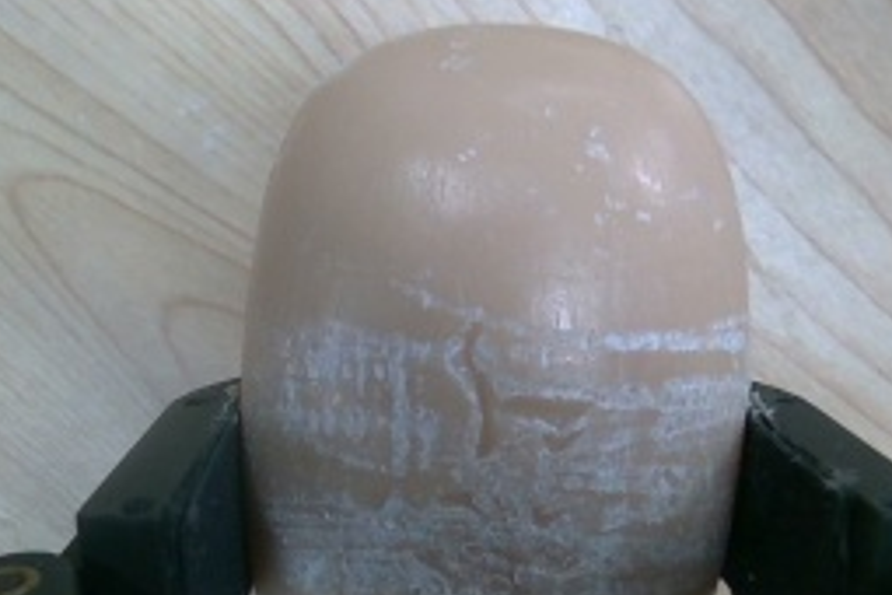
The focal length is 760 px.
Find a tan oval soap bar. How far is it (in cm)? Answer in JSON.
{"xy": [494, 393], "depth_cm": 7.0}
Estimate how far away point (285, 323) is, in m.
0.077
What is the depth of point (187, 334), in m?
0.128
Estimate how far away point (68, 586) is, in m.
0.066
